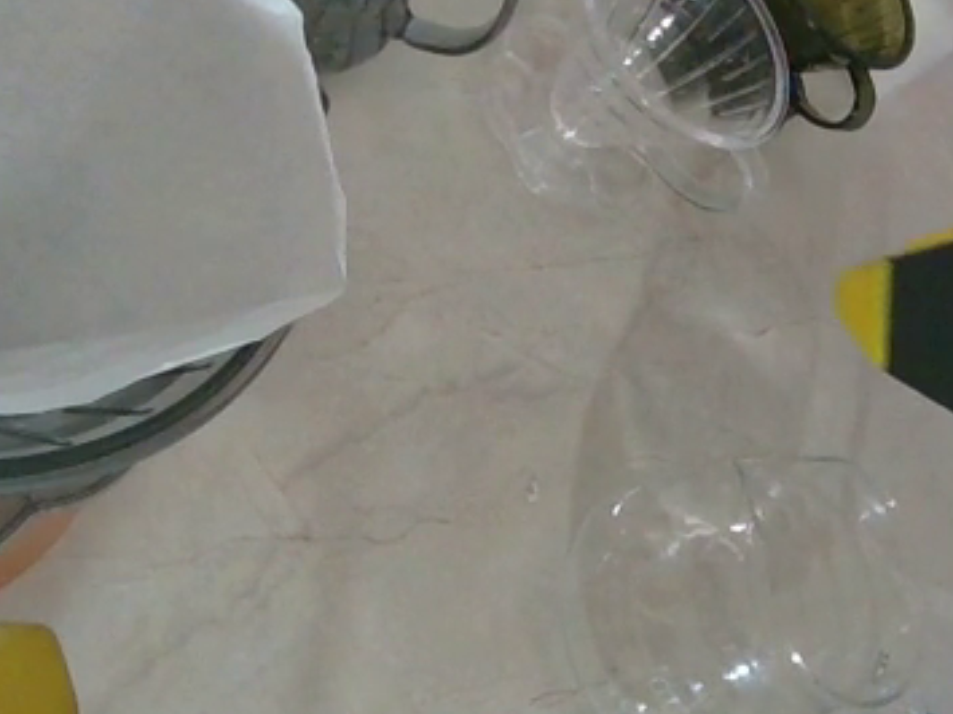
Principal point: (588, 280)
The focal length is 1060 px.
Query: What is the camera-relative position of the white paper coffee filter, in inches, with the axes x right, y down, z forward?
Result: (-3.8, -1.2, 6.9)
